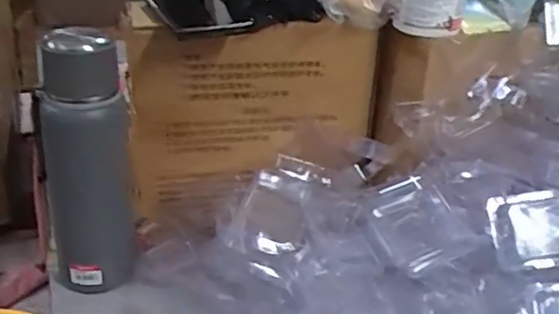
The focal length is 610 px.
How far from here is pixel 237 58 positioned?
0.685 meters

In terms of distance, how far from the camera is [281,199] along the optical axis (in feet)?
2.121

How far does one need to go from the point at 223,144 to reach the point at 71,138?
0.187m

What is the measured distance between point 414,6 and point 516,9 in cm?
13.0

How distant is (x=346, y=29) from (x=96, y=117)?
0.961 feet

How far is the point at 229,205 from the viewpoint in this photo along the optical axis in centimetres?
65.0

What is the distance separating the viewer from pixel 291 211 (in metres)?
0.641

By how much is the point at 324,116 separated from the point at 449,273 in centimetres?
23.9

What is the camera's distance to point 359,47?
702mm

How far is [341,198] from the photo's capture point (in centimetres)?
64.7

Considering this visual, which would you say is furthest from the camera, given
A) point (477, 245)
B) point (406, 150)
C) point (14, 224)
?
point (14, 224)

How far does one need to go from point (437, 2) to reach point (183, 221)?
1.206 ft

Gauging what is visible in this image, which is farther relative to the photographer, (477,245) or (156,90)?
(156,90)

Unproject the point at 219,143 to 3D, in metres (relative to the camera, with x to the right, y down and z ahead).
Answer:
(-0.072, -0.016, 0.726)

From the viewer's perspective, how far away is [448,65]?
684 mm

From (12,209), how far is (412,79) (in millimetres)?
908

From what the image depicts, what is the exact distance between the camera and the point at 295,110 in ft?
2.421

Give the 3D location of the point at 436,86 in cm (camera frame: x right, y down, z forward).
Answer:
(18.1, -8.1, 70.3)

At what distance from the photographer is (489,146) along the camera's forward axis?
648 mm

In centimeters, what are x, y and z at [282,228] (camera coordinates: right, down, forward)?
(0.3, 7.4, 63.9)

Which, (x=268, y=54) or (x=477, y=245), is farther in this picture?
(x=268, y=54)

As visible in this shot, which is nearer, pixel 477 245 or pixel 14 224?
pixel 477 245

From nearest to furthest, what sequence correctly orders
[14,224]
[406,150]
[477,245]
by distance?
1. [477,245]
2. [406,150]
3. [14,224]
